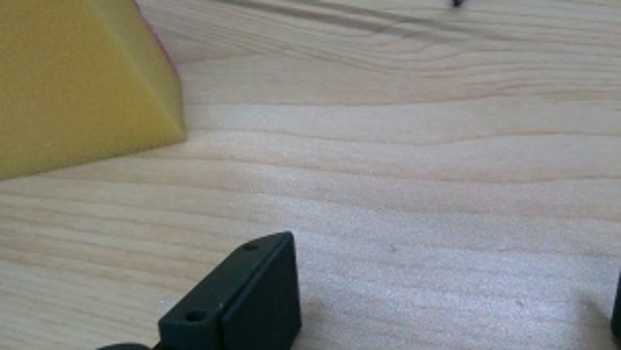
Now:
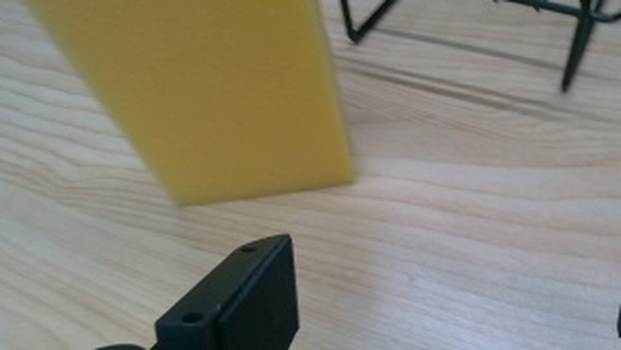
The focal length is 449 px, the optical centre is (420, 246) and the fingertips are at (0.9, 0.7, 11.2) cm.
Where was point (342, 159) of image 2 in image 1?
[163, 121]
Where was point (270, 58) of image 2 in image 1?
out of view
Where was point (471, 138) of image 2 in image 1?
[340, 72]
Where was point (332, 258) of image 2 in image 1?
[150, 245]
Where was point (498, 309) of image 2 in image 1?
[372, 294]
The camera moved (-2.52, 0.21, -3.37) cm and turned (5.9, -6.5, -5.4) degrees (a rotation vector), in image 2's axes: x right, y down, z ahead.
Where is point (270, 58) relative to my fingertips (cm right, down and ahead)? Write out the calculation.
Same point in image 1: out of view, so can't triangulate
Depth by eye ≈ 12.5 cm
Right of the camera = (x - centre x) * depth / focal length = (270 - 420) * 12.5 / 449 = -4.2 cm
Down from the camera = (y - centre y) * depth / focal length = (58 - 246) * 12.5 / 449 = -5.2 cm
From the fingertips = (right, down, depth) - fingertips = (-4.2, -5.2, 12.5) - (0.9, 0.7, 11.2) = (-5.1, -5.9, 1.3) cm
Is that point where the fingertips would close? no
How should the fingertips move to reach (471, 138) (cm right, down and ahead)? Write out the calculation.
Same point in image 1: (340, 72)
Lens distortion: small
With the camera's turn undone = (340, 72) rotated by (-5.9, 6.5, 5.4) degrees = (407, 121)
Shift in x = 407 - 471 = -64 px
Pixels from centre = 407 - 420 = -13 px
Depth = (focal length * move right - pixels from centre * move ahead) / shift = (449 * (-2.52) - (-13) * (-3.37)) / (-64) = (-1131.48 - 43.81) / (-64) = -1175.29 / (-64) = 18.4 cm
Right of the camera = (x - centre x) * depth / focal length = (471 - 420) * 18.4 / 449 = 2.1 cm
Down from the camera = (y - centre y) * depth / focal length = (138 - 246) * 18.4 / 449 = -4.4 cm
From the fingertips = (right, down, depth) - fingertips = (2.1, -4.4, 18.4) - (0.9, 0.7, 11.2) = (1.2, -5.1, 7.2) cm
Is that point where the fingertips would close? no
